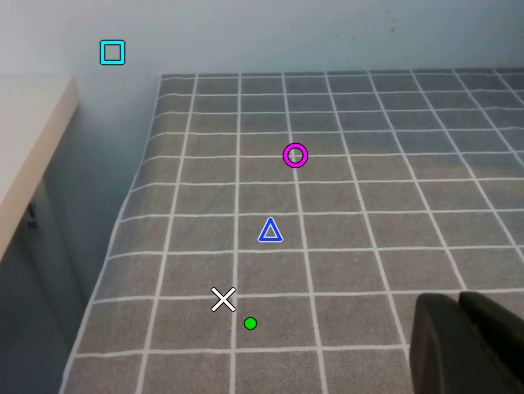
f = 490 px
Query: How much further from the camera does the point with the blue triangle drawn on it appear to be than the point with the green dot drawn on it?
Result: 6.7 centimeters farther.
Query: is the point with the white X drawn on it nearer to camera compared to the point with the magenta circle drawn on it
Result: yes
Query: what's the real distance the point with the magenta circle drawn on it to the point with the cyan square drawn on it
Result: My estimate is 27.0 centimeters.
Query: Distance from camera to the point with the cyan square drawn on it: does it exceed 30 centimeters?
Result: yes
